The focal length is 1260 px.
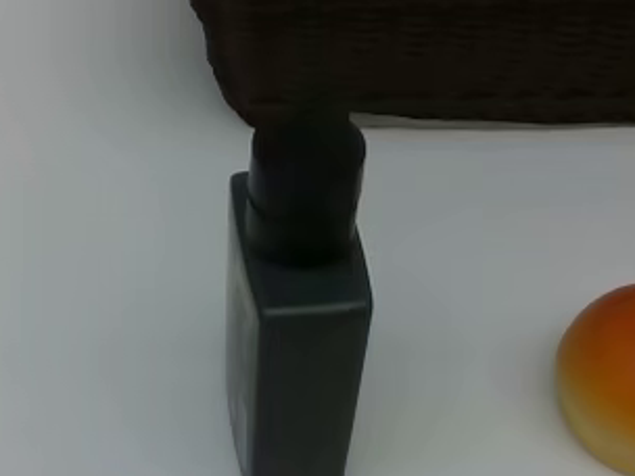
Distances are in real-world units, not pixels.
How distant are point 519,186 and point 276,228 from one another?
23.9 cm

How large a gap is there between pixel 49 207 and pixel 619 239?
238mm

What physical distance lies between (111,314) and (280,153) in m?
0.185

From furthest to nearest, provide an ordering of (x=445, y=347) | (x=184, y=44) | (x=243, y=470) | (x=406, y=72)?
(x=184, y=44)
(x=406, y=72)
(x=445, y=347)
(x=243, y=470)

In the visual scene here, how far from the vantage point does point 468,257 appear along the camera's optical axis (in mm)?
523

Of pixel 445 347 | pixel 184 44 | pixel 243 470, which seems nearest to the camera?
pixel 243 470

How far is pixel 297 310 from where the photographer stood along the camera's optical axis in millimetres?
341

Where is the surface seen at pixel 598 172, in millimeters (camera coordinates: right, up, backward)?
(122, 28, -566)

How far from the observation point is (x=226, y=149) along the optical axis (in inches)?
22.02

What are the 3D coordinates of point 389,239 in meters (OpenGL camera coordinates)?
(0.030, 0.000, -0.526)

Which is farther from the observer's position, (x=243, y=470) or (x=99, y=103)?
(x=99, y=103)

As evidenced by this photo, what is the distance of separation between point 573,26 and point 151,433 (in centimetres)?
23.5

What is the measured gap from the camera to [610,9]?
0.514 metres

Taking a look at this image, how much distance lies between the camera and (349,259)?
35.2 centimetres

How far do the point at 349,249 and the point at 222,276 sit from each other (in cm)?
16.1

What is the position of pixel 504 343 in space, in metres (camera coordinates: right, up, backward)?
(0.072, -0.041, -0.493)

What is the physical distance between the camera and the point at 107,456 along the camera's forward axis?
0.442m

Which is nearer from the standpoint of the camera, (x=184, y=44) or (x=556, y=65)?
(x=556, y=65)

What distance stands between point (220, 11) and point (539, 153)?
16.3 centimetres

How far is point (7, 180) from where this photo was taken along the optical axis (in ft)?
1.753

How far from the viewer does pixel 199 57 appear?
1.976ft

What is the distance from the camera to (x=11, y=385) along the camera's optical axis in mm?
460

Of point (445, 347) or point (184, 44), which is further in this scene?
point (184, 44)
